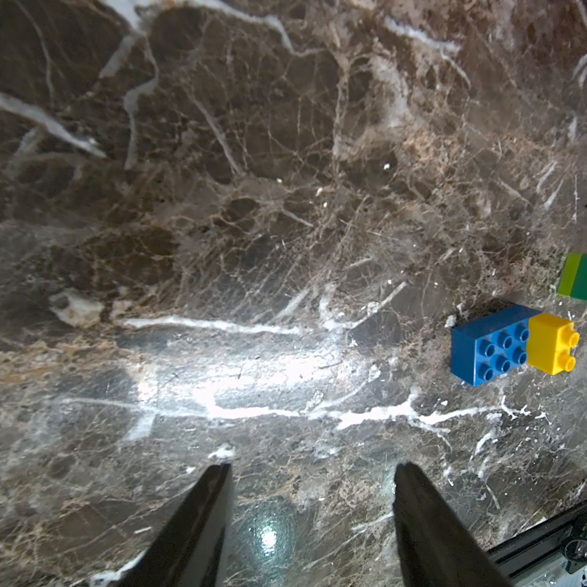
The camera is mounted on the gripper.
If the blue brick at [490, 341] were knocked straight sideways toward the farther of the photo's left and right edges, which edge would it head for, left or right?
Left.
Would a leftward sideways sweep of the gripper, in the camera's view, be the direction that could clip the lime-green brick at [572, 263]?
No.
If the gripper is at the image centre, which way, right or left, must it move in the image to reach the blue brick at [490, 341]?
Right.
